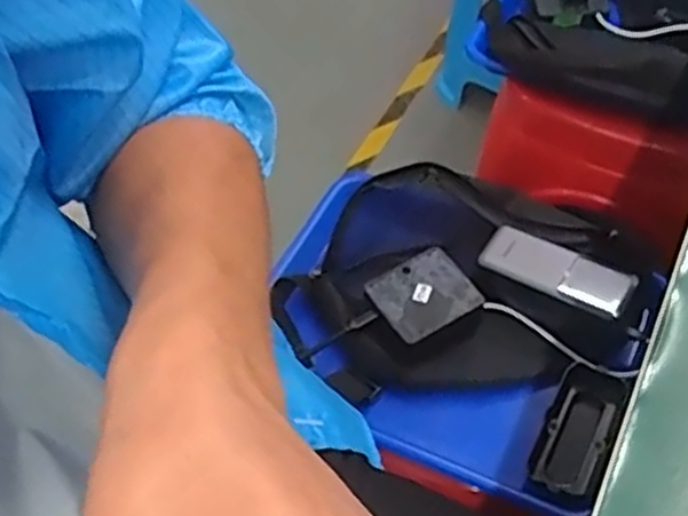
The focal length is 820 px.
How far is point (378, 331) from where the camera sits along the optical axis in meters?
0.663

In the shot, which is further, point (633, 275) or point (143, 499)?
point (633, 275)

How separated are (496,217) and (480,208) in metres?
0.016

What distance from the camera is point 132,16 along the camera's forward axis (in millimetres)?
309

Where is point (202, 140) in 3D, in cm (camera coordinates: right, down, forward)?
(-5.9, -4.9, 35.5)

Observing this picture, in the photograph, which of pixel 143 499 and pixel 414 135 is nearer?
pixel 143 499

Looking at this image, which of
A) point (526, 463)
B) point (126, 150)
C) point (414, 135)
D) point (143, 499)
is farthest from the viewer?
point (414, 135)

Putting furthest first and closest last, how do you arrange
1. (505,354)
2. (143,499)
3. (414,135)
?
1. (414,135)
2. (505,354)
3. (143,499)

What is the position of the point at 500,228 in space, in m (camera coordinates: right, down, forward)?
(0.137, -0.026, 0.712)

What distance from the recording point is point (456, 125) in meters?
1.502

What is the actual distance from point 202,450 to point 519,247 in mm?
532

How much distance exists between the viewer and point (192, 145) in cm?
35.1

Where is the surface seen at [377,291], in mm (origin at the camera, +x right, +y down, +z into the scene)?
(28, 28, 686)

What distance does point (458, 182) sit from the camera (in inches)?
28.35

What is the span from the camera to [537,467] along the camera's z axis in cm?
60.6

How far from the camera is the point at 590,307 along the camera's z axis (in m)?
0.651

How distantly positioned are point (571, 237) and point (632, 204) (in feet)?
0.355

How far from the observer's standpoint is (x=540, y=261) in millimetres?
682

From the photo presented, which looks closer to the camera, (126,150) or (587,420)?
(126,150)

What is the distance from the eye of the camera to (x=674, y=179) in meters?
0.723

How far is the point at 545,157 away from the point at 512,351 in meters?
0.242

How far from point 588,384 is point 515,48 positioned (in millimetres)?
337
